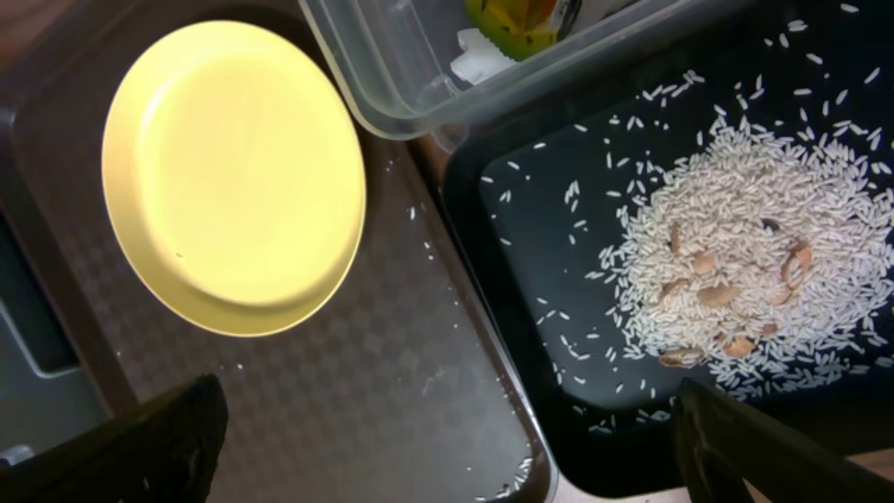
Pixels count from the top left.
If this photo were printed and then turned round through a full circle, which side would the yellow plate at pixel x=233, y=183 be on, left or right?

left

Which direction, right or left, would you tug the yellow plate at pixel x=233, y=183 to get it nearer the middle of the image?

right

